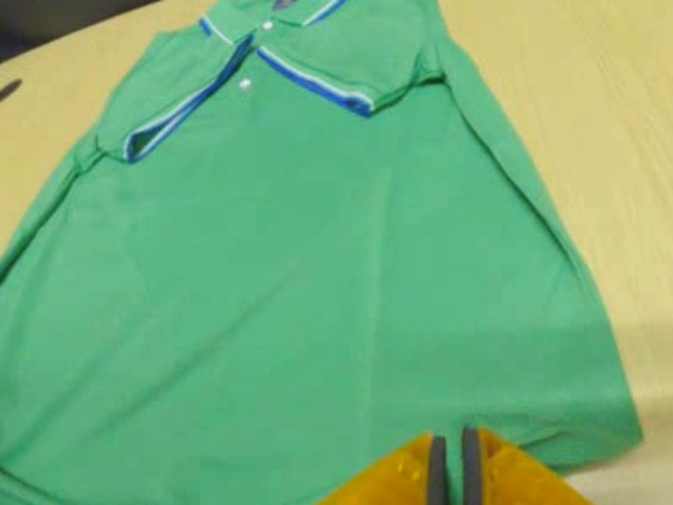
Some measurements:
### What's the depth to the spot at <213, 430>?
about 21.8cm

### Could you estimate how far the spot at <57, 197> is from the camera?
about 36.5cm

### Range to the spot at <519, 252>?
about 22.7cm

### Need depth of the spot at <389, 62> from the camera.
about 34.1cm

### Range to the spot at <425, 252>?
about 24.3cm

